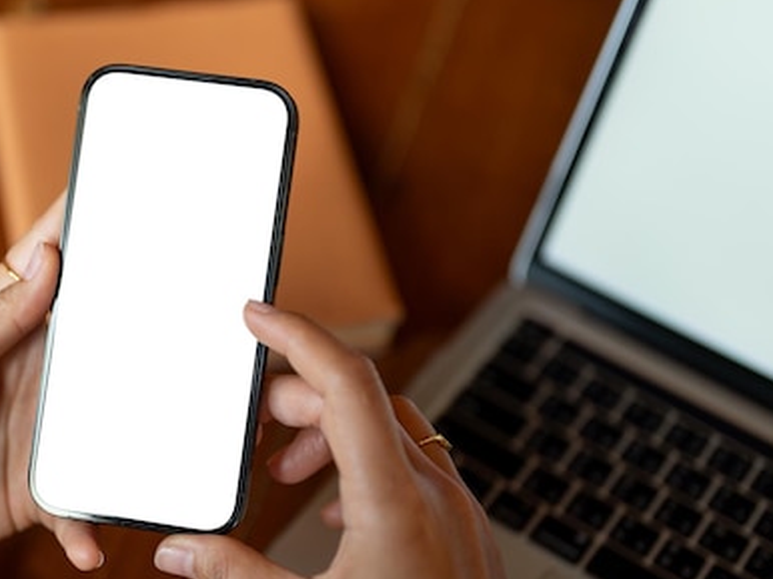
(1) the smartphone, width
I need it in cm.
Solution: 6.5
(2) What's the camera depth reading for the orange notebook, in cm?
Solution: 65.5
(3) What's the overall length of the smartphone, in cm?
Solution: 14.2
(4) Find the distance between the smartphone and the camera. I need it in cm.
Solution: 51.1
